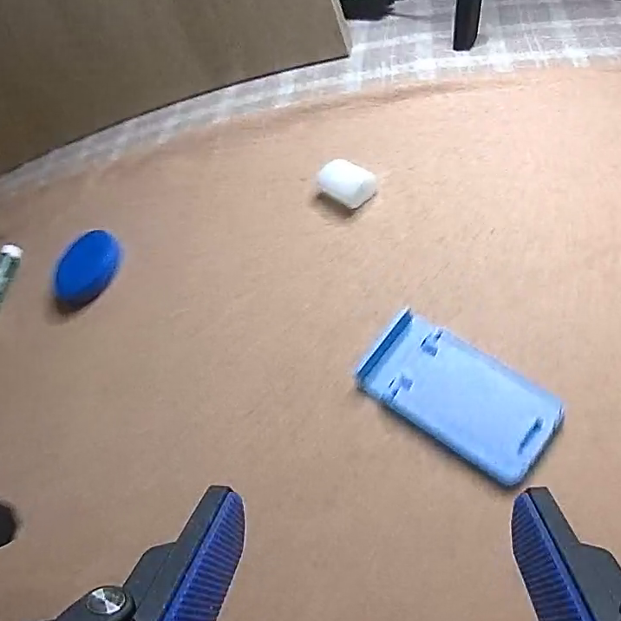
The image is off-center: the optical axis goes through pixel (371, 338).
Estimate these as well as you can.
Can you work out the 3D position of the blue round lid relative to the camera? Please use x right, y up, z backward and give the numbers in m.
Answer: [-0.171, 0.054, -0.284]
